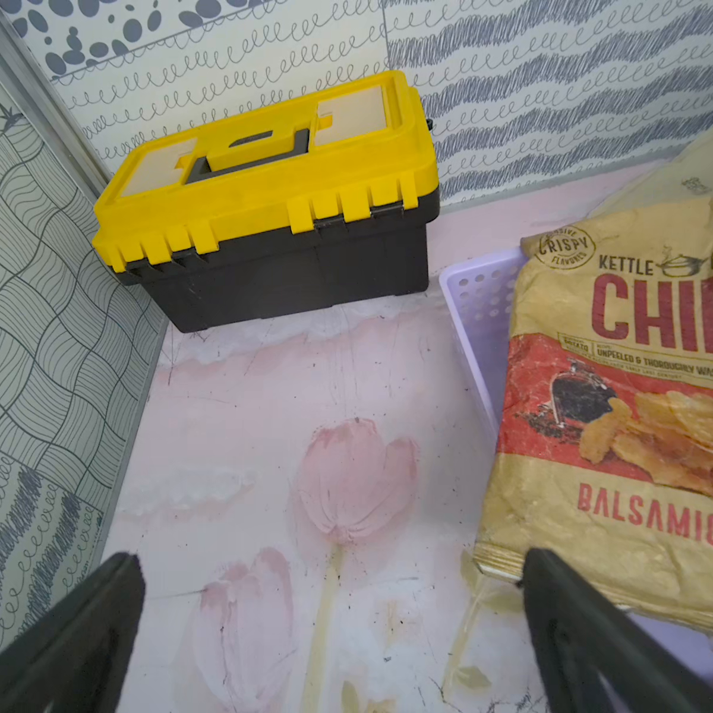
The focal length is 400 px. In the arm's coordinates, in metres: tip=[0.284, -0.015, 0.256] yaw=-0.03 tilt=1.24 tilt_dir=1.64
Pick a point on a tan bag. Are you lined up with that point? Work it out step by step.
Tan bag: pixel (702, 461)
Spot straight below the gripper: (431, 686)
Error right in the picture ≈ 0.172 m
Error up in the picture ≈ 0.080 m
Picture right, in the arm's axes = (cos(yaw), sin(yaw)) = (cos(-0.03), sin(-0.03)) = (1.000, -0.030)
Picture up, in the arm's axes = (-sin(yaw), cos(yaw)) = (0.030, 1.000)
Move = error right × picture right + error up × picture up = 0.172 × (1.000, -0.030) + 0.080 × (0.030, 1.000) = (0.174, 0.075) m
Goal = tip + move = (0.284, -0.015) + (0.174, 0.075) = (0.458, 0.060) m
Distance to move = √(0.174² + 0.075²) = 0.189 m
Lined up (within 0.02 m)? 0.189 ≥ 0.02, so no
